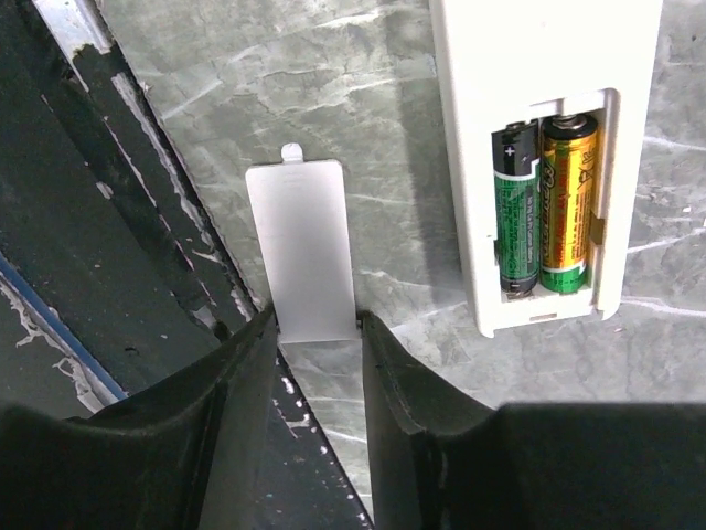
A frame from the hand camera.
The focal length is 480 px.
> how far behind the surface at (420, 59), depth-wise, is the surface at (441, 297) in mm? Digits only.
42
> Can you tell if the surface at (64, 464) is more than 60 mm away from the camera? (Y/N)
N.
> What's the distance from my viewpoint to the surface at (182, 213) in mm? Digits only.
125
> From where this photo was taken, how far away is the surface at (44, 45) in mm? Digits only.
99
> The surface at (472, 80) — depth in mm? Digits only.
85
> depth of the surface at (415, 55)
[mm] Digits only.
103
